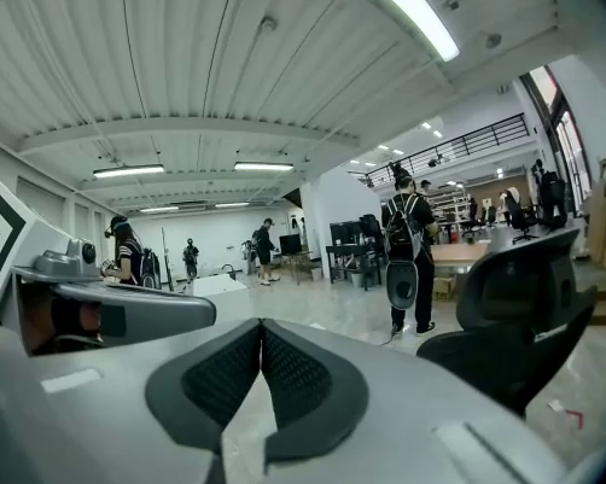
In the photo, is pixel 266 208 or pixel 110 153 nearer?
pixel 110 153

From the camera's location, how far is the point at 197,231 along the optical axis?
460.2cm

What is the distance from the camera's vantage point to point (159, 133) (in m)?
1.568

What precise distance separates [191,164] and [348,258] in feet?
12.963

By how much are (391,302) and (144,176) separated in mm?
4748

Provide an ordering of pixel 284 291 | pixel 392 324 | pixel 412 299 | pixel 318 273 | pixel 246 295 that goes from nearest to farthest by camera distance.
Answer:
1. pixel 412 299
2. pixel 392 324
3. pixel 246 295
4. pixel 284 291
5. pixel 318 273

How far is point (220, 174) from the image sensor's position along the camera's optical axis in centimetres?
371.1

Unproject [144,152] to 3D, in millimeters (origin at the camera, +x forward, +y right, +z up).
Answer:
(2067, -2539, 1468)

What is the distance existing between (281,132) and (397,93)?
5.827 ft

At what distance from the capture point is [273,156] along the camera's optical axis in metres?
3.509

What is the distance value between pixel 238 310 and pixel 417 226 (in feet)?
7.922

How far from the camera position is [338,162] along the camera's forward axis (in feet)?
12.633

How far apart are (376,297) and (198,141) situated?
3.887m

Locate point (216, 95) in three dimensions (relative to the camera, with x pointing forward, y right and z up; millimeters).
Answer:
(1537, -907, 1660)

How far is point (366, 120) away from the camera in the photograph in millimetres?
2689

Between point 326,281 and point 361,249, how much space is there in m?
1.384

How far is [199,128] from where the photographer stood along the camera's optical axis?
1793 millimetres

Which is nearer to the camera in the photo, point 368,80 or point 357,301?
point 368,80

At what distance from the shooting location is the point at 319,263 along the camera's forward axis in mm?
5353

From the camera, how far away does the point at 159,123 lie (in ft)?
4.952

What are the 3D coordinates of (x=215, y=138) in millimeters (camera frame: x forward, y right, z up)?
(2369, -1322, 1639)

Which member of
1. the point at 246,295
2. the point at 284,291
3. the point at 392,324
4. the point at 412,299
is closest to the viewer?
the point at 412,299
